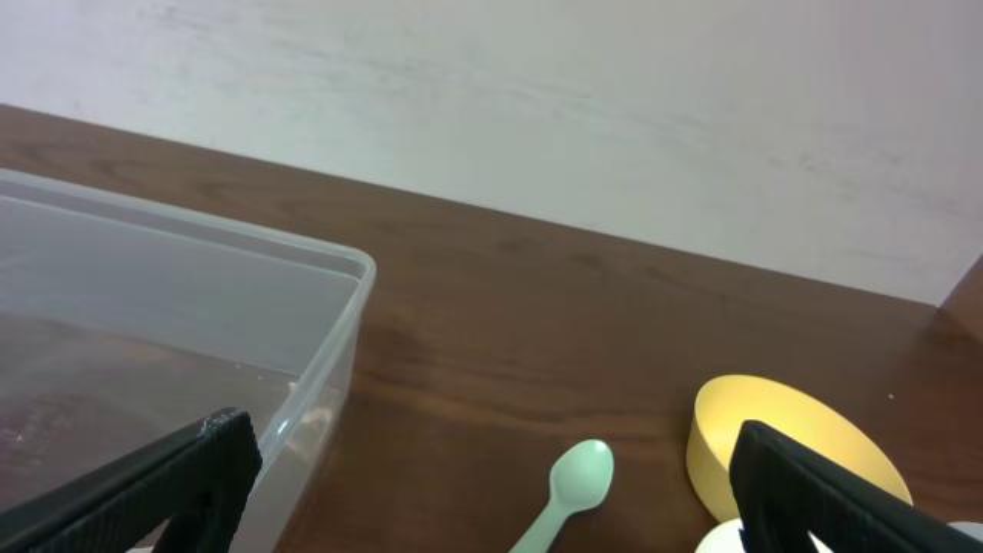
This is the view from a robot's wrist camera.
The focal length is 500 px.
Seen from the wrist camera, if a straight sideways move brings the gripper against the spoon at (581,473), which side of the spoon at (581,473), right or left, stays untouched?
right

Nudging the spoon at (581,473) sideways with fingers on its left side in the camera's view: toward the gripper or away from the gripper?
away from the gripper

